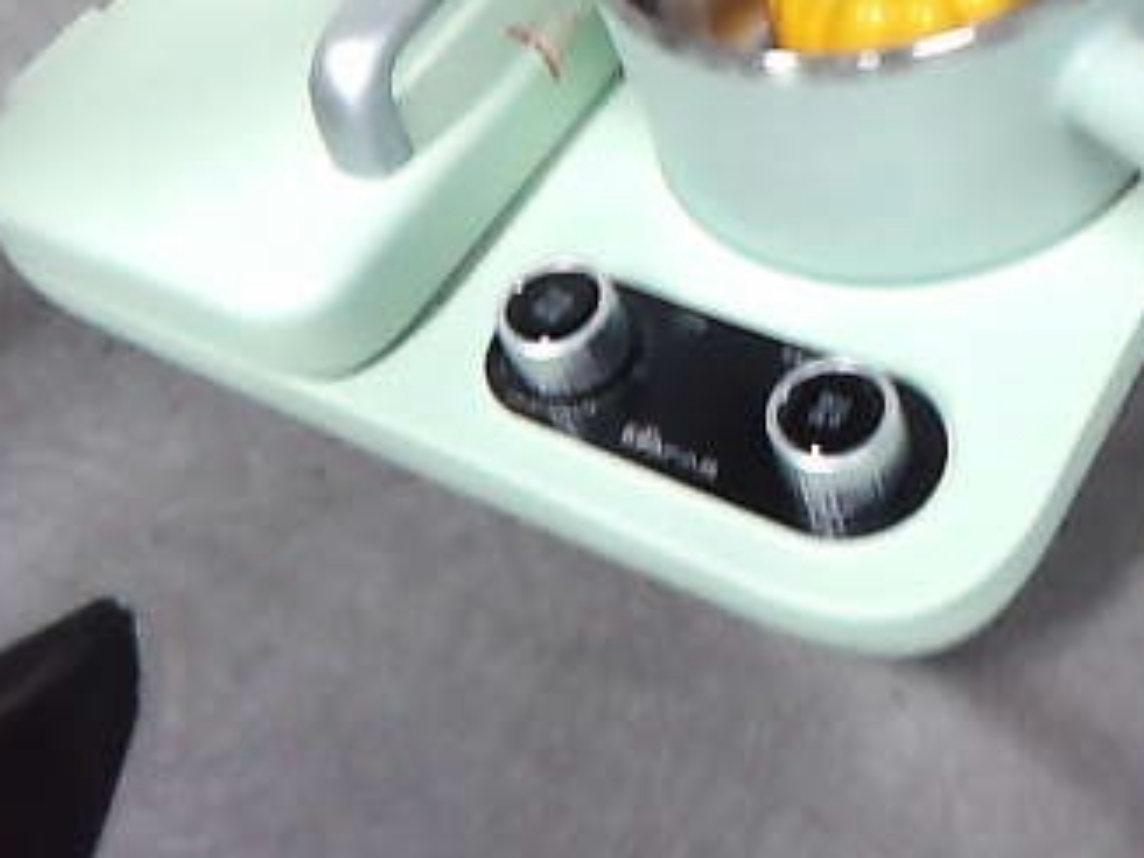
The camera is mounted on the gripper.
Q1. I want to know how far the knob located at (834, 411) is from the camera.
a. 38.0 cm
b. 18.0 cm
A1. a

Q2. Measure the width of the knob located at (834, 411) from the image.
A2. 3.2 cm.

